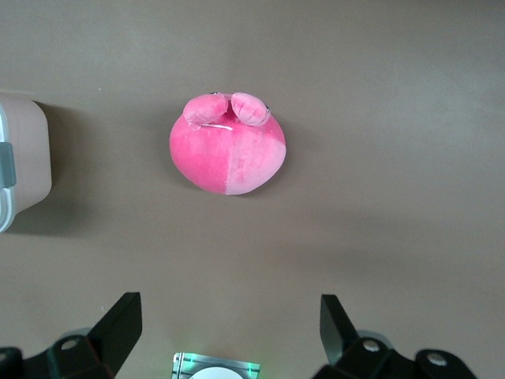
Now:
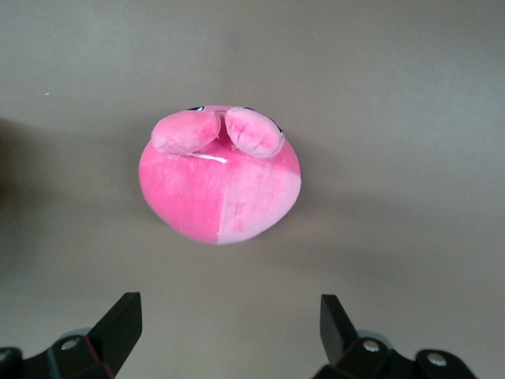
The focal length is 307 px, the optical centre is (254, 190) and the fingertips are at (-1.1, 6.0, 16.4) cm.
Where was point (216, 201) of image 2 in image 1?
[225, 156]
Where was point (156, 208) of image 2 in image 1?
[182, 167]
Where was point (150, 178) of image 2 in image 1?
[179, 144]
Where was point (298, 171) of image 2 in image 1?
[283, 141]
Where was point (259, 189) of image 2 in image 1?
[254, 150]
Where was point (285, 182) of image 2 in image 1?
[272, 146]
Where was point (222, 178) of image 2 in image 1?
[229, 141]
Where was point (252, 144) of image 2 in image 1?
[248, 114]
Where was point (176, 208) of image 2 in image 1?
[197, 164]
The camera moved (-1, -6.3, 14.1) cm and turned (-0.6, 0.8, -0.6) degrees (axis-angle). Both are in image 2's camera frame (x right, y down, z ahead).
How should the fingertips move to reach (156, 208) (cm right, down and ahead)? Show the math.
Same point in image 1: (182, 167)
Lens distortion: small
Without the rotation = (182, 167) rotated by (0.6, -0.8, 0.6) degrees = (178, 163)
Shift in y = 163 - 208 = -45 px
Pixels from centre = 163 - 190 = -27 px
Depth = (focal length · move down - pixels from centre · move ahead) / shift = (307 · (-6.3) - (-27) · 14.1) / (-45) = (-1934.1 - (-380.7)) / (-45) = -1553.4 / (-45) = 34.5 cm
Right of the camera = (x - centre x) · depth / focal length = (156 - 254) · 34.5 / 307 = -11.0 cm
Down from the camera = (y - centre y) · depth / focal length = (208 - 190) · 34.5 / 307 = 2.0 cm
From the fingertips = (right, down, depth) - fingertips = (-11.0, 2.0, 34.5) - (-1.1, 6.0, 16.4) = (-9.9, -4.0, 18.1) cm
Is that point where the fingertips would close? no
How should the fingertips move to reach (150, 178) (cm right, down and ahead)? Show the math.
Same point in image 1: (179, 144)
Lens distortion: small
Without the rotation = (179, 144) rotated by (0.6, -0.8, 0.6) degrees = (175, 140)
Shift in y = 140 - 178 = -38 px
Pixels from centre = 140 - 190 = -50 px
Depth = (focal length · move down - pixels from centre · move ahead) / shift = (307 · (-6.3) - (-50) · 14.1) / (-38) = (-1934.1 - (-705)) / (-38) = -1229.1 / (-38) = 32.3 cm
Right of the camera = (x - centre x) · depth / focal length = (150 - 254) · 32.3 / 307 = -10.9 cm
Down from the camera = (y - centre y) · depth / focal length = (178 - 190) · 32.3 / 307 = -1.3 cm
From the fingertips = (right, down, depth) - fingertips = (-10.9, -1.3, 32.3) - (-1.1, 6.0, 16.4) = (-9.8, -7.3, 15.9) cm
Is that point where the fingertips would close? no
